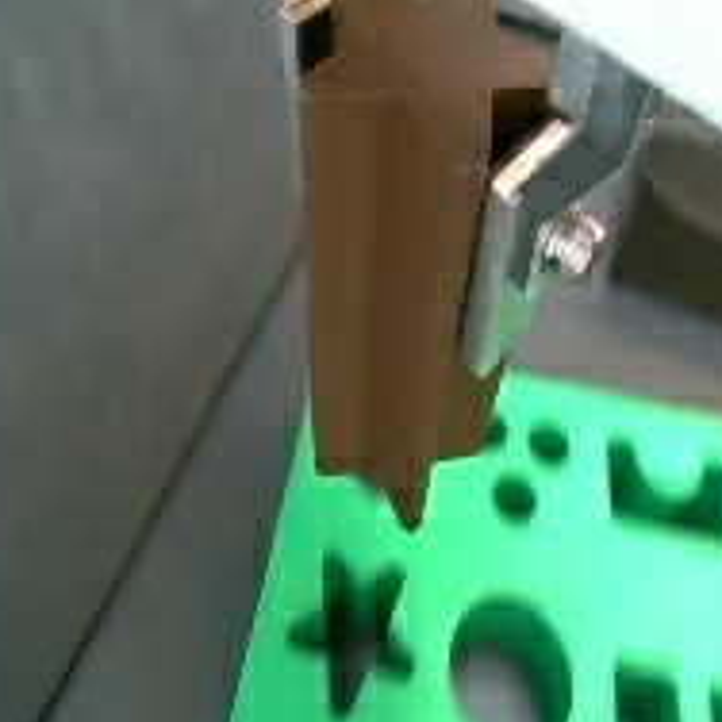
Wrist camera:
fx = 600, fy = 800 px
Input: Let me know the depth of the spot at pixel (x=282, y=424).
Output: 37.2 centimetres
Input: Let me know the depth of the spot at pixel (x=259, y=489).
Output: 35.1 centimetres
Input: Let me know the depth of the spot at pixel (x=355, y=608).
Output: 29.3 centimetres
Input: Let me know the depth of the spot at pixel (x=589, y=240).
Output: 10.4 centimetres
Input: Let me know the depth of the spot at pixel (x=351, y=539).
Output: 28.2 centimetres
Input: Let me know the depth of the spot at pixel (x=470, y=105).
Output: 11.8 centimetres
